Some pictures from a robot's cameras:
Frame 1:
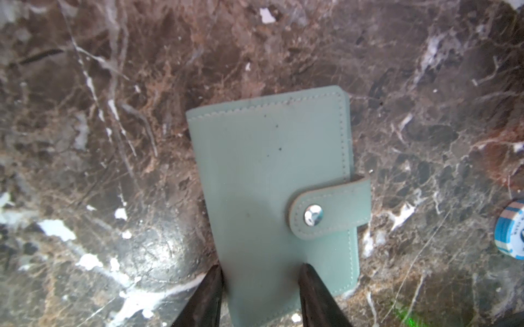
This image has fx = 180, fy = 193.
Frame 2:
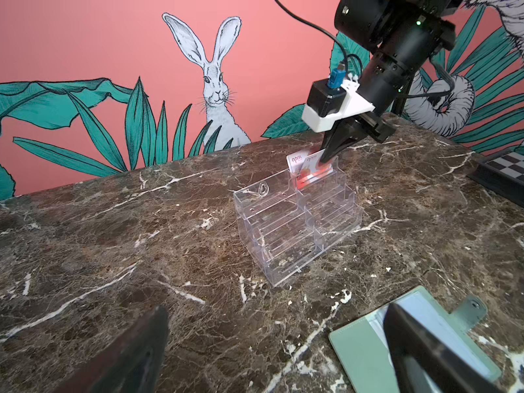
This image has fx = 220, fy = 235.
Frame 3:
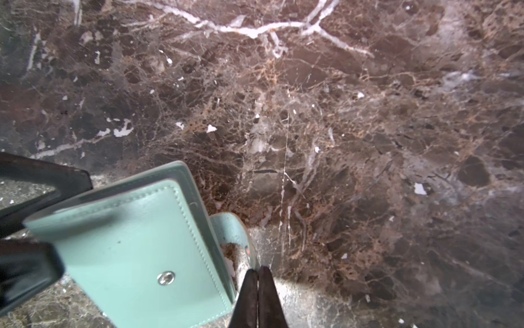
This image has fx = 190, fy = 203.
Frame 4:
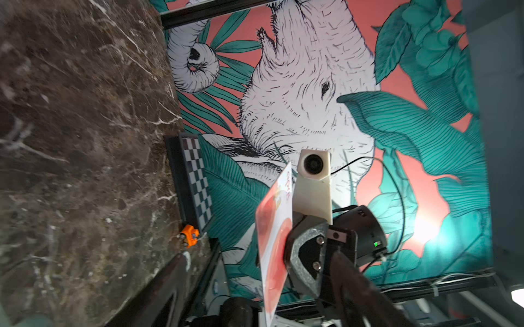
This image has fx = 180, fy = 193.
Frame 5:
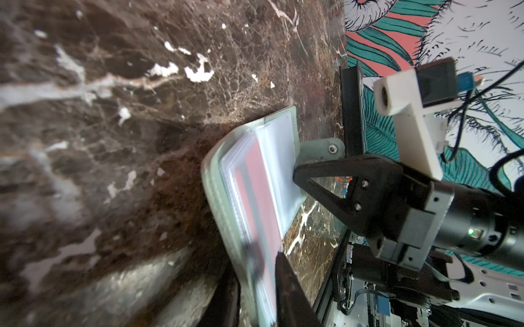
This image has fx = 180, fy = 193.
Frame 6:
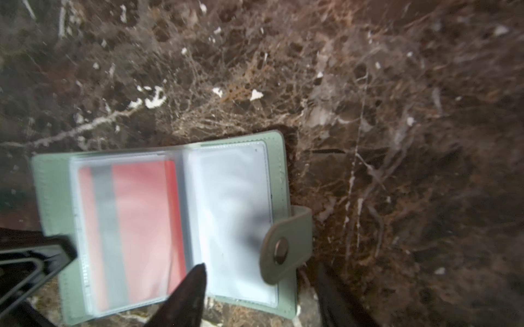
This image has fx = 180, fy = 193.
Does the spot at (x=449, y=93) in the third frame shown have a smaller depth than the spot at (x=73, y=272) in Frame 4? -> Yes
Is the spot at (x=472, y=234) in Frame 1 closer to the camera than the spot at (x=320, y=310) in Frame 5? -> Yes
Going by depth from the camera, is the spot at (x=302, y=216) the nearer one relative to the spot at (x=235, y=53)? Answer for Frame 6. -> Yes
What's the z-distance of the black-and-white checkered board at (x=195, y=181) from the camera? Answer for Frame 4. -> 0.484 m
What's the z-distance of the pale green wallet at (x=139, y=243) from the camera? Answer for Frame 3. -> 0.094 m
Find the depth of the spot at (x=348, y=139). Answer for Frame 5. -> 0.447 m
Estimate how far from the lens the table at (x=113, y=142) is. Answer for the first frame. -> 0.086 m
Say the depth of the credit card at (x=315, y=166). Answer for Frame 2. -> 0.370 m
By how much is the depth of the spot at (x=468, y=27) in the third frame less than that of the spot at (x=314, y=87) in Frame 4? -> 0.496 m
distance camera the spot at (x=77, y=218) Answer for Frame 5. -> 0.063 m
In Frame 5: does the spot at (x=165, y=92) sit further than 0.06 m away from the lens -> Yes
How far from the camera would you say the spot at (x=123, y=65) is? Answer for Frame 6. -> 0.154 m
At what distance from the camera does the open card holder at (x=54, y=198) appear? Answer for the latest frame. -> 0.111 m
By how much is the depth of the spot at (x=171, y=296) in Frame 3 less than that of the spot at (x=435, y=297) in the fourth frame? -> 0.543 m
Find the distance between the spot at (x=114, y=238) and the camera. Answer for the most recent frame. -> 0.113 m
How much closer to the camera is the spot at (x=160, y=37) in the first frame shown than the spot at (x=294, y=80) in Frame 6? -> 0.024 m
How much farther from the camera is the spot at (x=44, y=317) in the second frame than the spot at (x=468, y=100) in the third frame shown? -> 0.190 m
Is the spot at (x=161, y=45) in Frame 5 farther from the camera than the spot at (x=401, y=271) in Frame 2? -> No
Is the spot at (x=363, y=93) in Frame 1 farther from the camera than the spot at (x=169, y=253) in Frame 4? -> No
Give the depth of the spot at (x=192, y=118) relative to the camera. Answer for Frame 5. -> 0.102 m
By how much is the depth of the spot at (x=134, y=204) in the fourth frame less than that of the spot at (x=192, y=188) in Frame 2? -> 0.186 m
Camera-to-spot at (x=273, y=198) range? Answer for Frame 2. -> 0.350 m
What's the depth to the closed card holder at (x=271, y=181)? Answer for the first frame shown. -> 0.080 m
